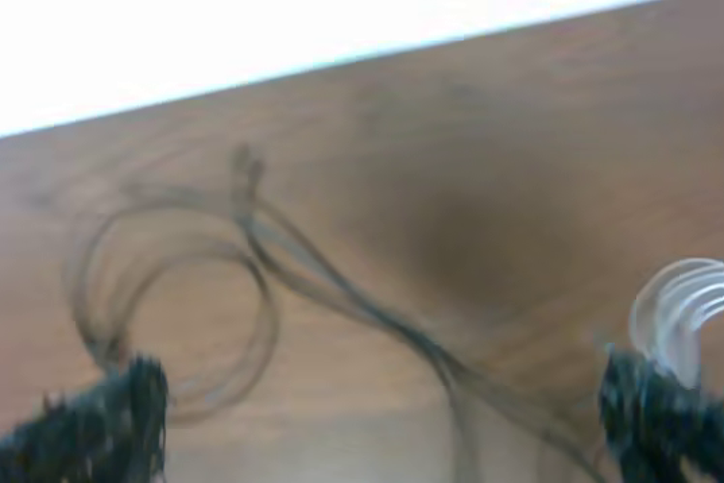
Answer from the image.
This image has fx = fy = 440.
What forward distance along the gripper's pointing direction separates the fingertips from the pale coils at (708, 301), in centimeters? 19.5
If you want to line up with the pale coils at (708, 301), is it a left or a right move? right
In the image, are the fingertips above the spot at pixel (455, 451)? yes
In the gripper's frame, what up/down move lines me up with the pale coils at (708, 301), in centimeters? 10.0 down
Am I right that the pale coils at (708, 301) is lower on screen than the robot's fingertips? no
